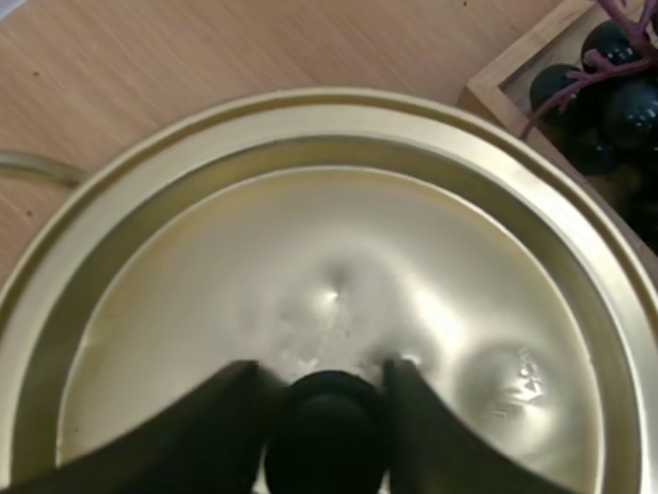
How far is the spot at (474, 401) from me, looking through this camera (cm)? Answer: 12.7
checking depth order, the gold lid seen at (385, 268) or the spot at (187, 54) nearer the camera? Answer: gold lid seen at (385, 268)
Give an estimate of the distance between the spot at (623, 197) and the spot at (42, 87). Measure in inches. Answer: 8.8
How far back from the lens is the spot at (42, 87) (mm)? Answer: 224
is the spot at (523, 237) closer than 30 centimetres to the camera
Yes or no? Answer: yes
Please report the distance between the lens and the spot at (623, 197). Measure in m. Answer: 0.186
